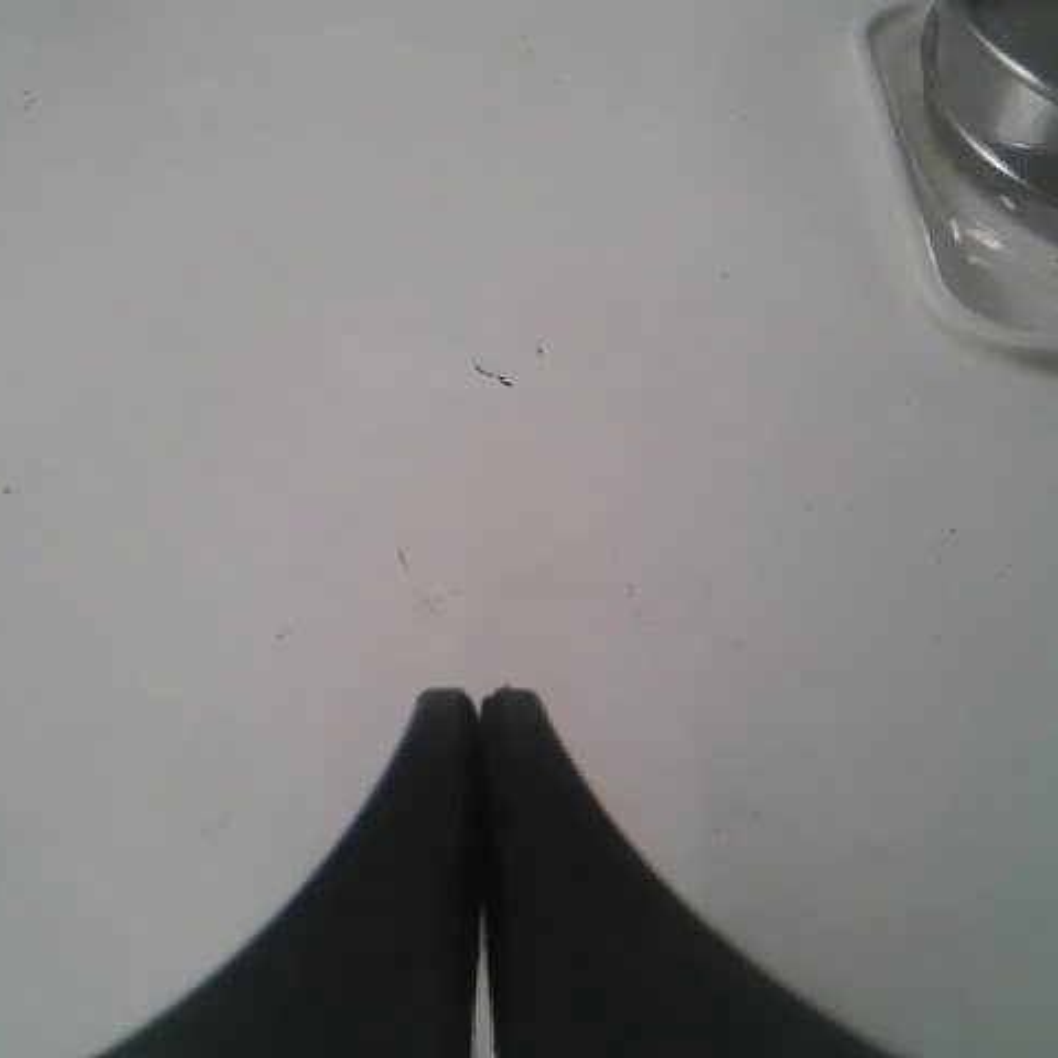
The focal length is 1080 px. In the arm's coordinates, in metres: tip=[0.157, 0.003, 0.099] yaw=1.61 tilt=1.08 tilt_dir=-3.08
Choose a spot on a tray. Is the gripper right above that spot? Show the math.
Tray: pixel (995, 309)
Where the gripper would land: (493, 1029)
Gap right in the image ≈ 0.146 m
Gap up in the image ≈ 0.186 m
Image right, in the arm's axes = (cos(yaw), sin(yaw)) = (cos(1.61), sin(1.61)) = (-0.039, 0.999)
Image up, in the arm's axes = (-sin(yaw), cos(yaw)) = (-0.999, -0.039)
Move = gap right · image right + gap up · image up = 0.146 · (-0.039, 0.999) + 0.186 · (-0.999, -0.039) = (-0.192, 0.139) m
Goal = tip + move = (0.157, 0.003) + (-0.192, 0.139) = (-0.035, 0.142) m
Length of the move = √((-0.192)² + 0.139²) = 0.237 m
Lined up (within 0.02 m)? 0.237 ≥ 0.02, so no
